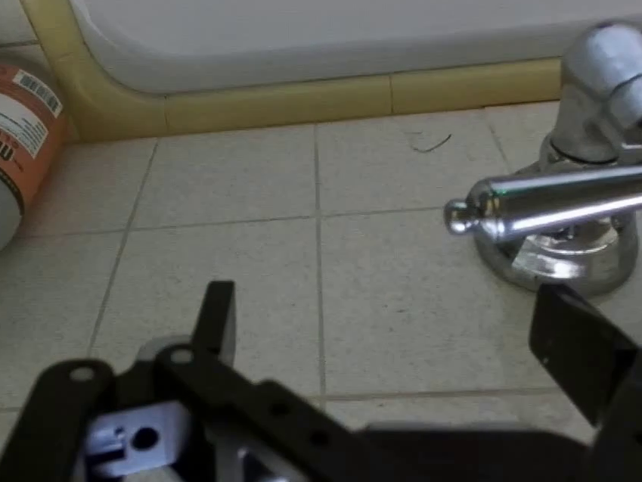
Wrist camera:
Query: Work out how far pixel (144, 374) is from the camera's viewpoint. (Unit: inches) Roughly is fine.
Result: About 4 inches from the camera.
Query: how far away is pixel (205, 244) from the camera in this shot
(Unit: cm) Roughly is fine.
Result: About 30 centimetres.
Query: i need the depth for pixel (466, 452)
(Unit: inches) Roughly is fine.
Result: 4 inches from the camera.
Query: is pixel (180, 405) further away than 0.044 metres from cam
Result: Yes
